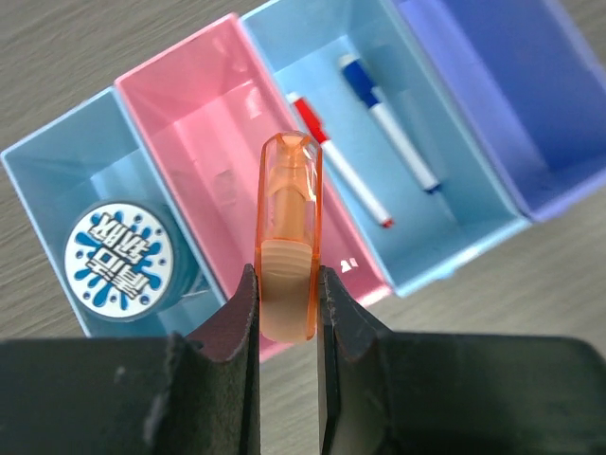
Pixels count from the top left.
the orange highlighter at <289, 206> - width: 2 cm
the blue bin at <442, 229> or the orange highlighter at <289, 206> nearer camera: the orange highlighter
